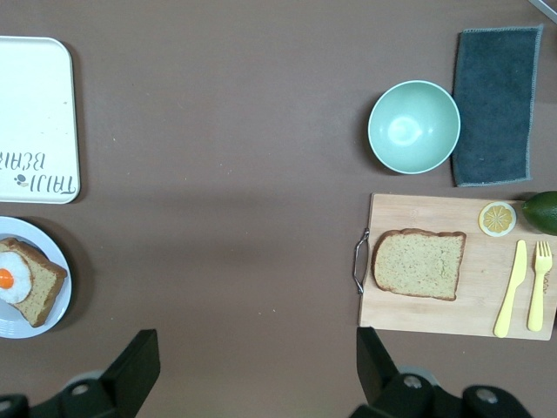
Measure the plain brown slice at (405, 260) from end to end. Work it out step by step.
Real size ≈ 14.5 cm
Edges: (372, 256), (460, 267)
Size in the image = √((460 - 372)² + (267 - 256)²) = 89 px
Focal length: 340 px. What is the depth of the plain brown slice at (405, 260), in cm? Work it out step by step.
Depth = focal length × real size / size in the image = 340 × 14.5 / 89 = 55.4 cm
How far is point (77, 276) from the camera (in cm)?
60.6
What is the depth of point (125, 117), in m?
0.554
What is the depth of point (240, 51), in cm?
52.9
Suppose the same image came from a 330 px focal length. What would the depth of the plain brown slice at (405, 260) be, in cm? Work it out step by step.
Depth = focal length × real size / size in the image = 330 × 14.5 / 89 = 53.8 cm
